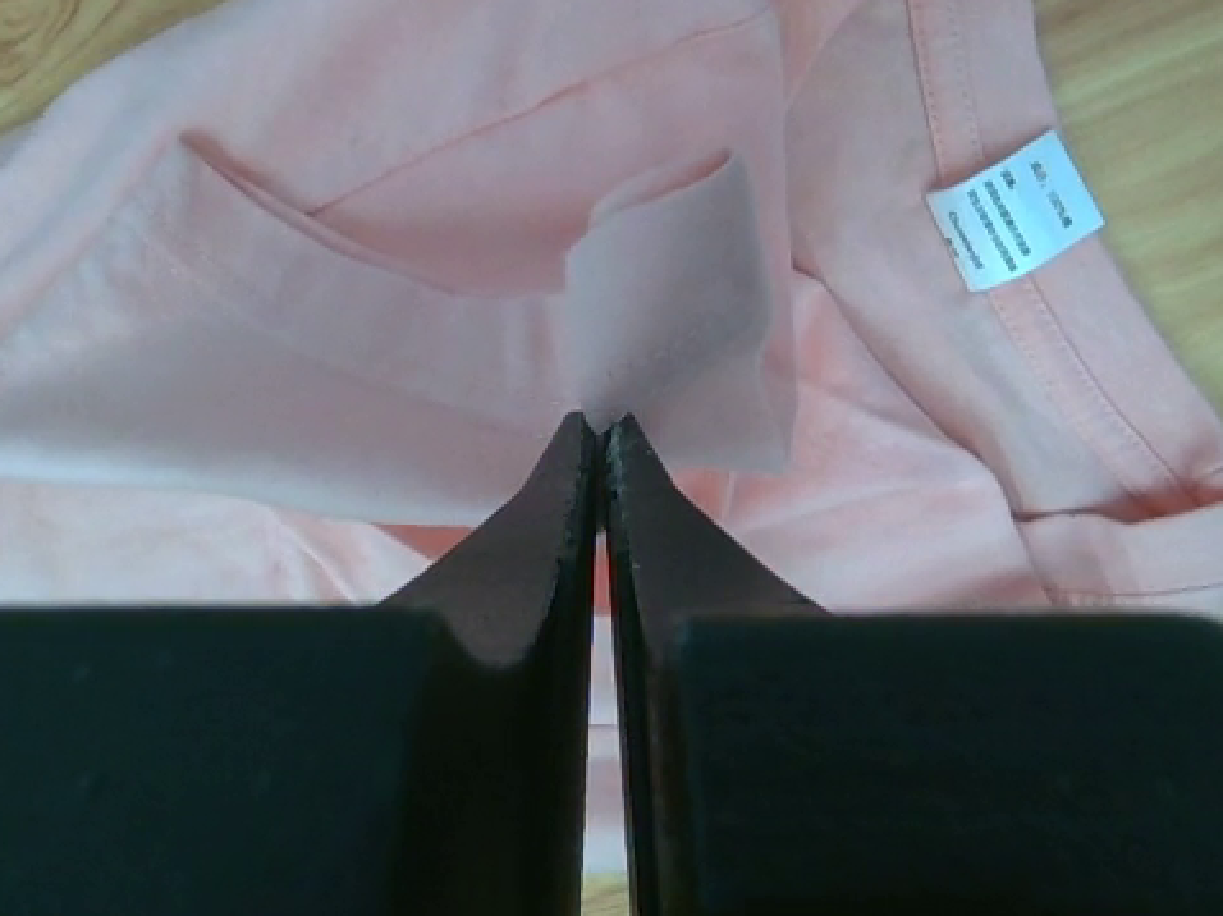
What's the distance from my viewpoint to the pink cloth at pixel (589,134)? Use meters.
Approximately 0.230 meters
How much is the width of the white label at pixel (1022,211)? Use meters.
Approximately 0.032 meters
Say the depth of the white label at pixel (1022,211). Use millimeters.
Approximately 224 millimeters
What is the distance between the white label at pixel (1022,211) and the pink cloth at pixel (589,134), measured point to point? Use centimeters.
Approximately 10.0 centimeters
